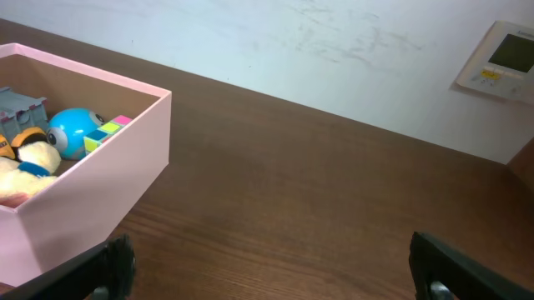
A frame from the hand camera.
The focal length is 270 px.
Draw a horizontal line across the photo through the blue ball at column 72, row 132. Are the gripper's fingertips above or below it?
below
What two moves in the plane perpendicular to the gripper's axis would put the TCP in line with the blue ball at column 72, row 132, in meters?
left by 0.206 m and down by 0.031 m
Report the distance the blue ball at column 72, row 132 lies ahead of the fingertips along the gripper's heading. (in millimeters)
193 mm
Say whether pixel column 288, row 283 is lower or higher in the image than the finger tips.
lower
